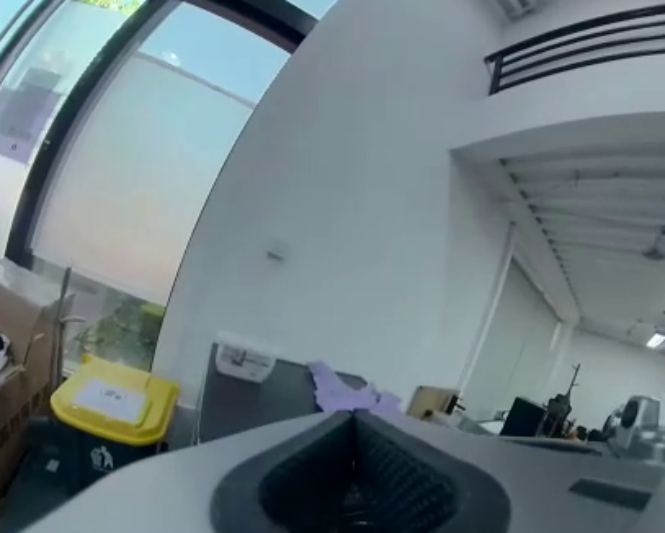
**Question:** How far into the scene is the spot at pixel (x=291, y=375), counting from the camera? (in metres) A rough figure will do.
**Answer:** 0.72

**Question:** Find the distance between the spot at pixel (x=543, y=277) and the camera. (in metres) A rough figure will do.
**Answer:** 2.68

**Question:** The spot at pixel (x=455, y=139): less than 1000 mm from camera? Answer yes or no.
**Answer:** No.

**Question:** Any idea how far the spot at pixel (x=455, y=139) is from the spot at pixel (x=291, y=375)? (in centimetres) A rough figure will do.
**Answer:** 183

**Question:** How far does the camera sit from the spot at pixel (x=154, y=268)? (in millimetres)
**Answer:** 1116

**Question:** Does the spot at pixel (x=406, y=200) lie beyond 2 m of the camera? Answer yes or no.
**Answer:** No.

